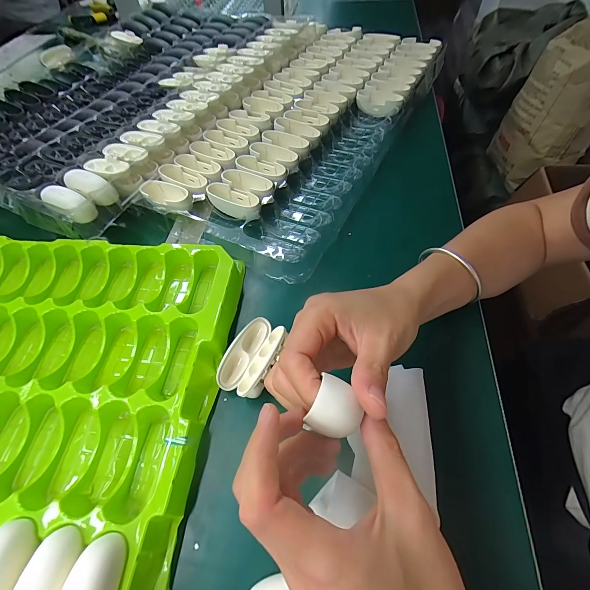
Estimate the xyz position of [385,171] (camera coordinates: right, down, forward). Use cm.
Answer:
(12.3, -16.8, 42.2)

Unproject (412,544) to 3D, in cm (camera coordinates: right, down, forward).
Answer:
(4.8, 10.1, 12.5)

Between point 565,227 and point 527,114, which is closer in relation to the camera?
point 565,227

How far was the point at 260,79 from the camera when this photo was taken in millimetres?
513

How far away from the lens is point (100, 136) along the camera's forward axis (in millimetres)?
414

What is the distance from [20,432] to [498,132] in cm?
168.6

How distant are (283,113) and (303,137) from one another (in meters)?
0.073

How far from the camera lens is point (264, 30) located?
56.5 cm

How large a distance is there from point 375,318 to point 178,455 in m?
0.162

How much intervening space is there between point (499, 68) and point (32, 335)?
1.677 m

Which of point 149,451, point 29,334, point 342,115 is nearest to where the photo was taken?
point 149,451

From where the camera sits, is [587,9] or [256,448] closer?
[256,448]

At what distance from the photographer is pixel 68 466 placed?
23.7 centimetres

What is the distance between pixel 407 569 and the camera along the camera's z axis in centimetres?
11.9

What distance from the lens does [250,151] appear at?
40.5cm

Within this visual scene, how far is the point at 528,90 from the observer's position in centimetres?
106.2

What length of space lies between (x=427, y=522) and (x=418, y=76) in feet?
1.950

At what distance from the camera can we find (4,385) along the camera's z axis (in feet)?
0.816

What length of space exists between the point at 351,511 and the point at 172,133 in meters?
0.455

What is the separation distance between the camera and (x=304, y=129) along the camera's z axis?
1.403 feet

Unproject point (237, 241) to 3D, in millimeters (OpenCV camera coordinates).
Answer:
(-65, -61, 351)

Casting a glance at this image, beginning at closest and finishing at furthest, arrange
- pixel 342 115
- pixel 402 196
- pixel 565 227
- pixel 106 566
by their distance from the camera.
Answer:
1. pixel 106 566
2. pixel 565 227
3. pixel 402 196
4. pixel 342 115

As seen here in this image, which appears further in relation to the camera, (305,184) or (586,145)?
(586,145)
